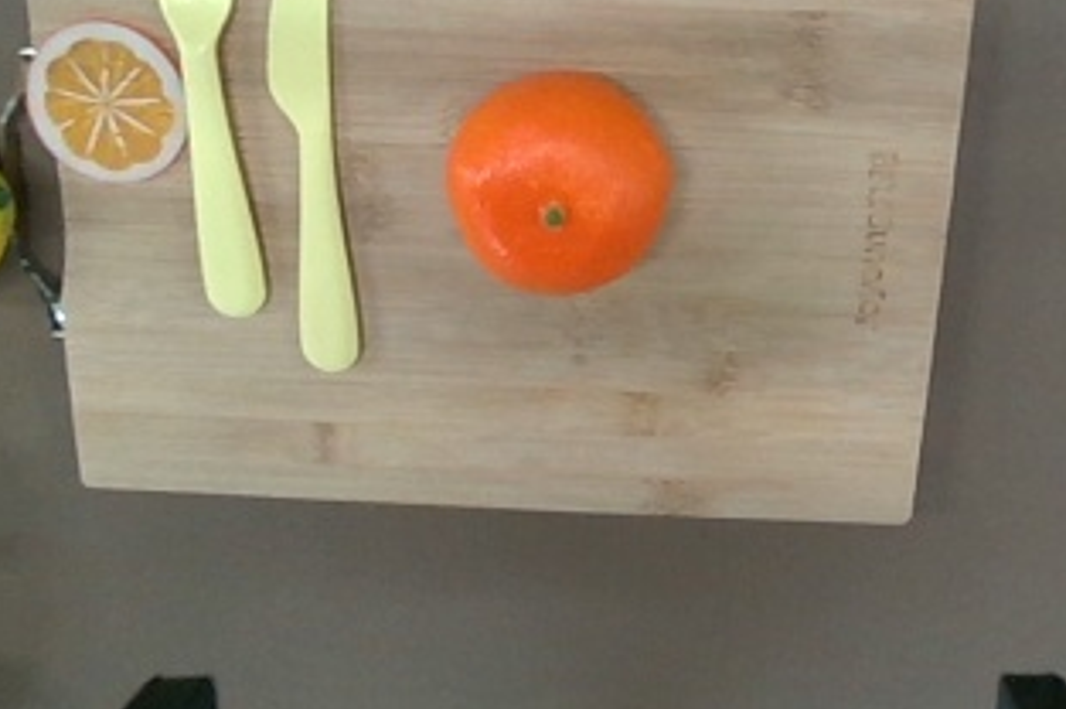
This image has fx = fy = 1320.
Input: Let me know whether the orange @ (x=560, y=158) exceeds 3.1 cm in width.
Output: Yes.
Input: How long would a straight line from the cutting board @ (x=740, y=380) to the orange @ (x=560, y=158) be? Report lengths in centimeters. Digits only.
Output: 13.1
